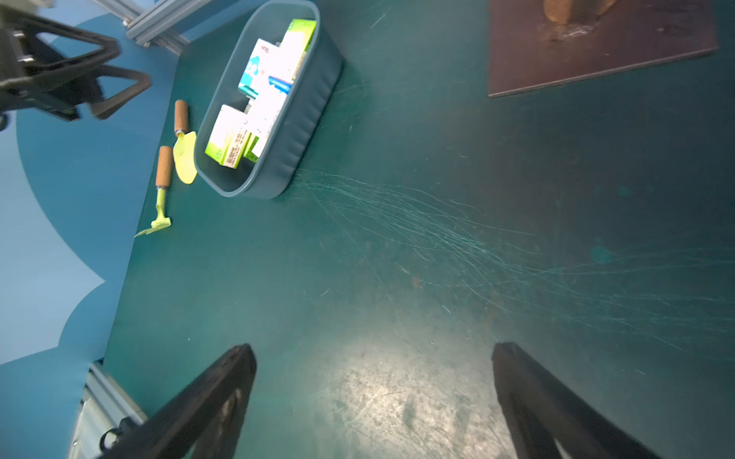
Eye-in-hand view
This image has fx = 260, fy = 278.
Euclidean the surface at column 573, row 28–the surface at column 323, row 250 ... 31.1 centimeters
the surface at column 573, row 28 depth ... 22.2 centimeters
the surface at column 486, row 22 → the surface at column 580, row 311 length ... 26.3 centimeters
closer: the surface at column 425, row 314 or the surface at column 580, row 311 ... The surface at column 580, row 311
